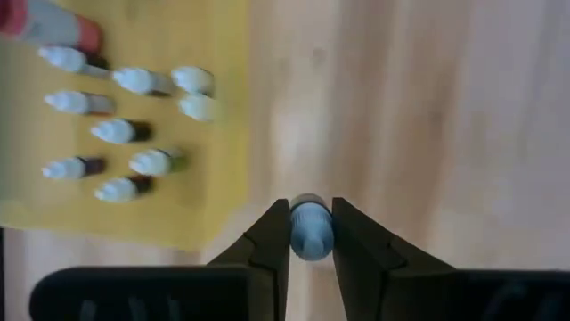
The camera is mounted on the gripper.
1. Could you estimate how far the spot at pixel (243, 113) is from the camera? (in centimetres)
approximately 22.4 cm
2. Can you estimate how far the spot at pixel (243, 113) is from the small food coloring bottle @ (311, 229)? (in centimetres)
approximately 15.3 cm
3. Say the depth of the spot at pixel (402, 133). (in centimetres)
approximately 19.9 cm
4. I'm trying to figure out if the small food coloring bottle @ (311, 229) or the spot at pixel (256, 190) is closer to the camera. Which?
the small food coloring bottle @ (311, 229)
